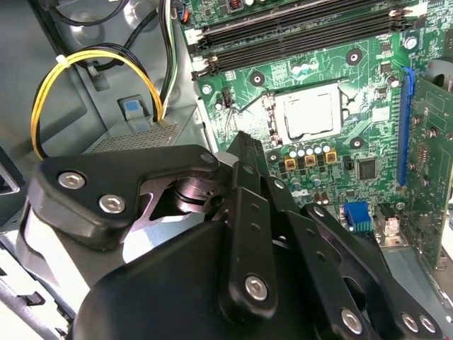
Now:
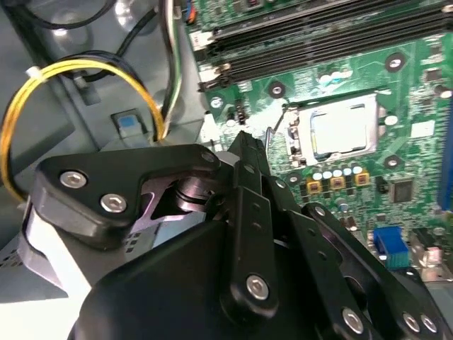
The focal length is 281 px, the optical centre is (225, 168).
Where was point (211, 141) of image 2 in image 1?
[203, 123]
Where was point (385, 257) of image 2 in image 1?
[353, 228]
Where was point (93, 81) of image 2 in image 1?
[104, 70]
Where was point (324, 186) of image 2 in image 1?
[300, 164]
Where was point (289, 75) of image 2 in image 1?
[267, 66]
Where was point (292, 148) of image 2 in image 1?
[270, 129]
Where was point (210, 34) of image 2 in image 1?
[200, 31]
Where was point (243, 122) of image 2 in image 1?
[229, 106]
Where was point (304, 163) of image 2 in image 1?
[281, 142]
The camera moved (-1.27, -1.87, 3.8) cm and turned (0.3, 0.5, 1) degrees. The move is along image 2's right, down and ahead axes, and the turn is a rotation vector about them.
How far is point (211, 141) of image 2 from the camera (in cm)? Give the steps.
In image 1: (203, 123)
Lens distortion: small
Without the rotation = (203, 123) rotated by (-0.3, -0.5, -1) degrees = (200, 125)
Parallax in y = 125 - 141 = -16 px
Pixels from centre = 125 - 168 = -43 px
Depth = (focal length · move down - pixels from centre · move ahead) / parallax = (281 · (-1.87) - (-43) · 3.8) / (-16) = (-525.47 - (-163.4)) / (-16) = -362.07 / (-16) = 22.6 cm
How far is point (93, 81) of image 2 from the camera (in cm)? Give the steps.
In image 1: (104, 70)
Lens distortion: small
Without the rotation = (104, 70) rotated by (-0.3, -0.5, -1) degrees = (100, 73)
Parallax in y = 73 - 81 = -8 px, too small to triangulate
Depth by eye ≈ 21.4 cm
